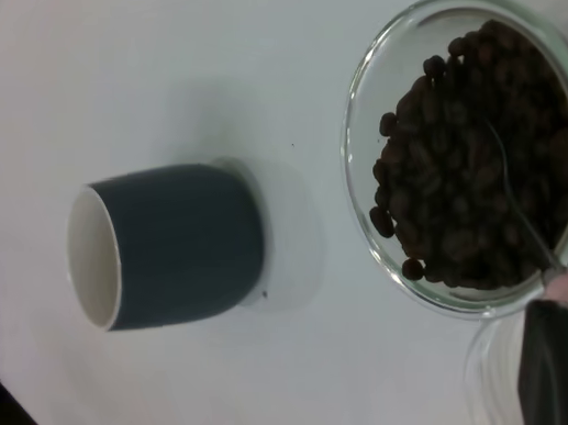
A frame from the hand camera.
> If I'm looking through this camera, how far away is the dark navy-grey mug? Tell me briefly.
Roughly 35.0cm.
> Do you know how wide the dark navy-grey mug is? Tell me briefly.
The dark navy-grey mug: about 11.2cm.
